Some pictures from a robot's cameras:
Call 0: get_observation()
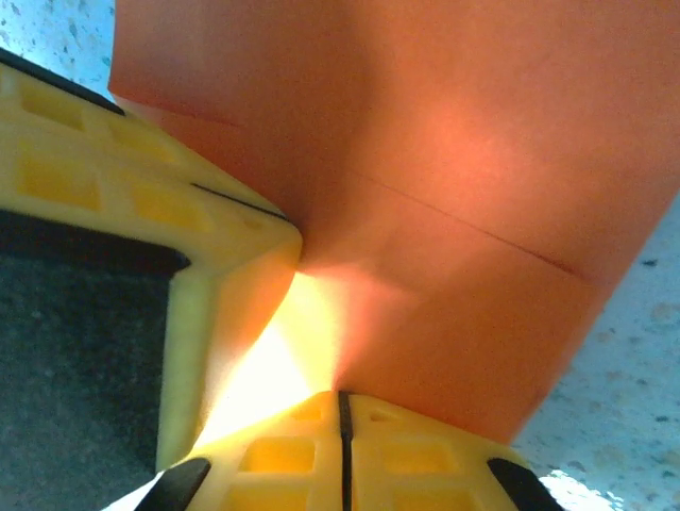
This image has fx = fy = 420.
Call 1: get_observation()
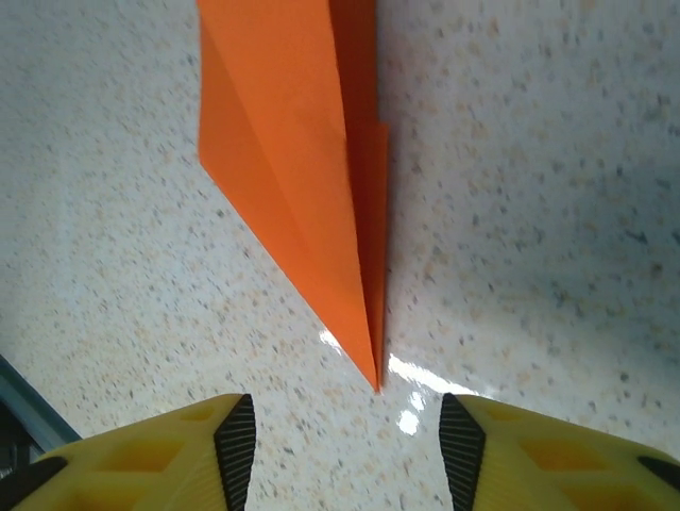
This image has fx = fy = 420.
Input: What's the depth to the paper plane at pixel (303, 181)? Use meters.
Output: Around 0.141 metres
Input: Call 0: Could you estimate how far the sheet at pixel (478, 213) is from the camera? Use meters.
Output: Around 0.060 metres
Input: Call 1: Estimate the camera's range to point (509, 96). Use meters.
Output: Around 0.121 metres
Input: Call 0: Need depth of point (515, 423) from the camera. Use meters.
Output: Around 0.071 metres
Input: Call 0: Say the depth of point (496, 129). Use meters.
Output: Around 0.055 metres
